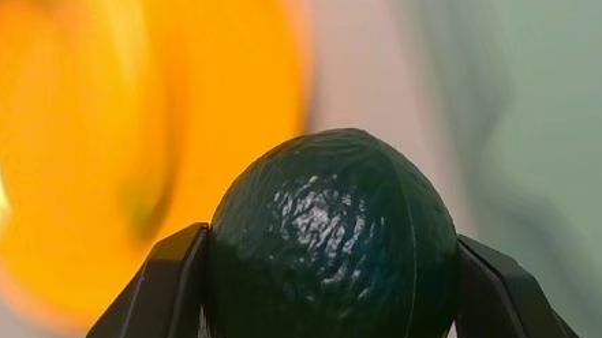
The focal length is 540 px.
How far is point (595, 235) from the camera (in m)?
0.18
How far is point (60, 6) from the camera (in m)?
0.26
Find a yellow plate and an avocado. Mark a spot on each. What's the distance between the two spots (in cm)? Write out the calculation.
Yellow plate: at (133, 66), depth ≈ 23.6 cm
Avocado: at (329, 301), depth ≈ 9.9 cm
Offset across the image ≈ 11.1 cm
Depth offset = 23.6 − 9.9 = 13.7 cm
Distance = √(offset across the image² + depth offset²) = √(11.1² + 13.7²) = 17.6 cm
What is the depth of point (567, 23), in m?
0.18
